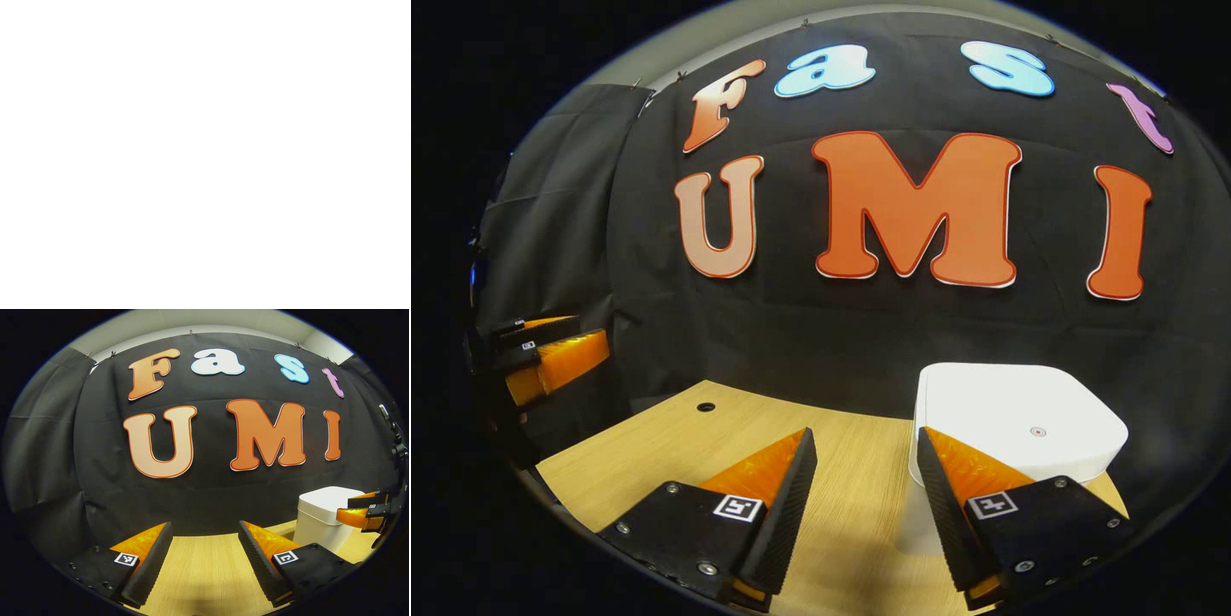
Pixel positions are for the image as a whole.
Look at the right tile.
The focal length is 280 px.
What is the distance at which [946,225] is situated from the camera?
381 millimetres

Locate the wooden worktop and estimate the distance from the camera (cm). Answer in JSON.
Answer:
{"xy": [689, 445], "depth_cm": 49.1}

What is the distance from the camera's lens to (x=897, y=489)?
0.375 m

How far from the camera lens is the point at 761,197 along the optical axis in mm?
483

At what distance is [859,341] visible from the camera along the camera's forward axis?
530 millimetres

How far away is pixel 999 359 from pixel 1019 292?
15.6cm

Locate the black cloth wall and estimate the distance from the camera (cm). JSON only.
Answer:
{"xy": [859, 333], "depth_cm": 52.5}

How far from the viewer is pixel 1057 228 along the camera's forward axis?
30.3cm

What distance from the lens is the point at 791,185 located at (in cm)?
45.3

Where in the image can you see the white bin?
[1017,419]

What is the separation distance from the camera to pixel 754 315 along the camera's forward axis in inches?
24.05

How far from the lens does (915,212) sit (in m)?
0.390

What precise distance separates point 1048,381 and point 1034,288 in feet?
0.681

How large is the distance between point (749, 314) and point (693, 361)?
1.116 ft

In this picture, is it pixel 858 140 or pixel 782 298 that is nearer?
pixel 858 140

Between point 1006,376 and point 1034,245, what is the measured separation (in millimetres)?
255

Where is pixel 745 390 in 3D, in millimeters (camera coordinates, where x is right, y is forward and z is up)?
(-225, 750, -269)

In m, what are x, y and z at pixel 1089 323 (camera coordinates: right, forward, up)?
(0.497, 0.325, -0.029)

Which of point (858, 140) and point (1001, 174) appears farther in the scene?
point (858, 140)
